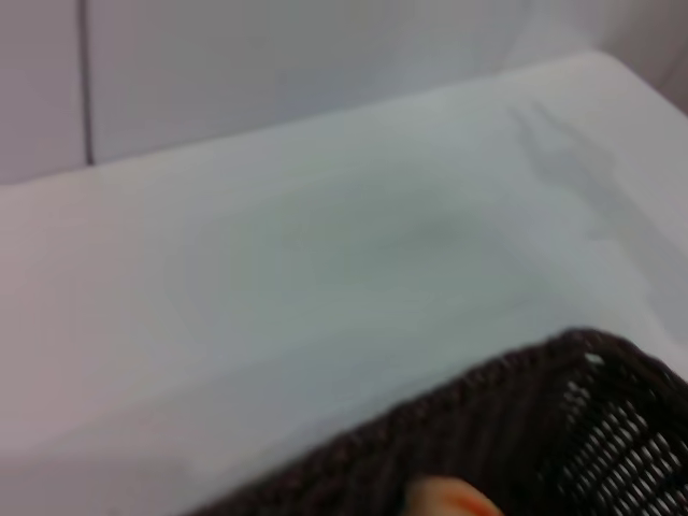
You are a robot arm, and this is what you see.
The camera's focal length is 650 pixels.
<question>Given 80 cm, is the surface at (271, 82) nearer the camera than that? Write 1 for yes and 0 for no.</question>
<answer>1</answer>
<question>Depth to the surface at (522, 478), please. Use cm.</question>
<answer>~47.8 cm</answer>
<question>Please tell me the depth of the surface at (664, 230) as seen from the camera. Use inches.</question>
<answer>~26.3 in</answer>
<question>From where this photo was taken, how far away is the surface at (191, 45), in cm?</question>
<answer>~53.0 cm</answer>
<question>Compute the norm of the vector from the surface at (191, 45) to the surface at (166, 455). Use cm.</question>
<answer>~31.6 cm</answer>
